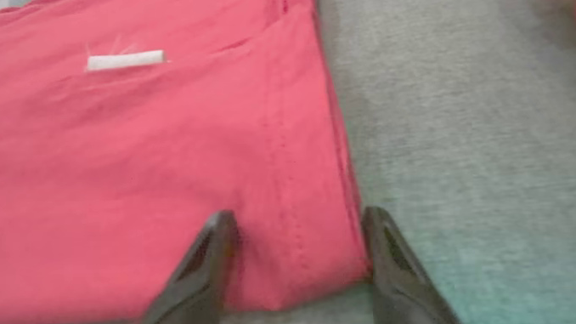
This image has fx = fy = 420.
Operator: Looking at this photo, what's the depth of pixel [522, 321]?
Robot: 3.2 inches
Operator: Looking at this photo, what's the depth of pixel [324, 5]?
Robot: 7.3 inches
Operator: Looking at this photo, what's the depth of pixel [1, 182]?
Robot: 5.5 inches
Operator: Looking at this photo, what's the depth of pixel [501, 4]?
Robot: 6.4 inches
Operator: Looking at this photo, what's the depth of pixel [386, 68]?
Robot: 5.7 inches
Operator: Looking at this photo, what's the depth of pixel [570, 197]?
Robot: 3.9 inches
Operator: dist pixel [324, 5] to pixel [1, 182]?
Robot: 5.6 inches
